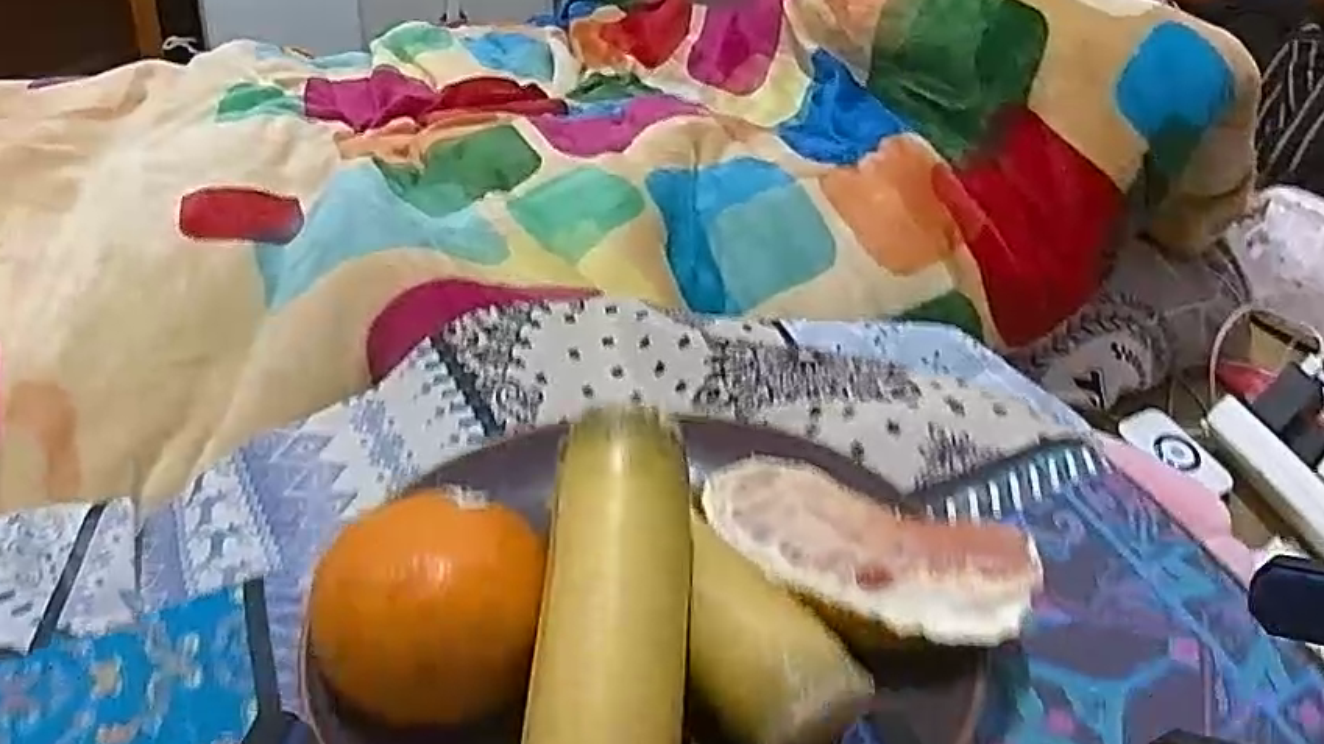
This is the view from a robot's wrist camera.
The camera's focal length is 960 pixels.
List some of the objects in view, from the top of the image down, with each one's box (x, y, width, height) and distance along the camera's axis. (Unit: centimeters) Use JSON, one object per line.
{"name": "peeled pomelo piece", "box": [702, 460, 341, 186], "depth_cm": 26.3}
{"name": "orange fruit", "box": [307, 490, 239, 237], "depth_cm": 22.7}

